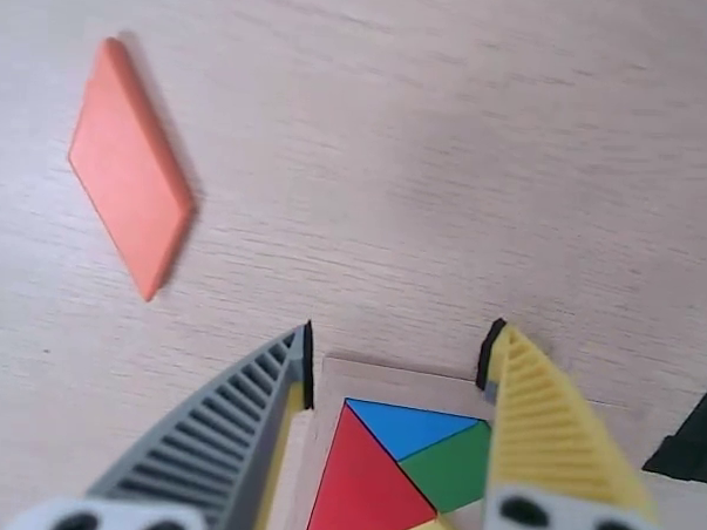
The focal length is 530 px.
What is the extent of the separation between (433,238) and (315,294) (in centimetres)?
4.1

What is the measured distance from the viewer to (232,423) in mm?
92

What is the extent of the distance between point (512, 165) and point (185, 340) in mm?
117

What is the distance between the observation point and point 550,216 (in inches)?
6.16

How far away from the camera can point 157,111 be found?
0.142 m

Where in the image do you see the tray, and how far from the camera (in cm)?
(395,384), 18.5 cm

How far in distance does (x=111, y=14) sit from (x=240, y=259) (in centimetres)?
7.3

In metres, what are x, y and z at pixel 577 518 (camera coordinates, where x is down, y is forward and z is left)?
(0.035, 0.074, -0.030)

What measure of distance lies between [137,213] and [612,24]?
13.2 centimetres

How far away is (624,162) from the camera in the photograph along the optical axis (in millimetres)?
149

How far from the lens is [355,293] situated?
16.9 cm

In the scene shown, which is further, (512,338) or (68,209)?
(68,209)

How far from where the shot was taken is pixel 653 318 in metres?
0.174

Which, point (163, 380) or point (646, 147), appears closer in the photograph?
point (646, 147)

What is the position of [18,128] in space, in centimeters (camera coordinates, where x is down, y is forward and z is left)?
(-3.8, 14.4, 9.2)

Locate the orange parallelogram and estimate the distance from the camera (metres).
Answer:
(130, 187), 0.145 metres

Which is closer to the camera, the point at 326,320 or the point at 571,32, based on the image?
the point at 571,32

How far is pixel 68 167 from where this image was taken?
0.490 feet

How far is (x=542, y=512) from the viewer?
0.076 metres
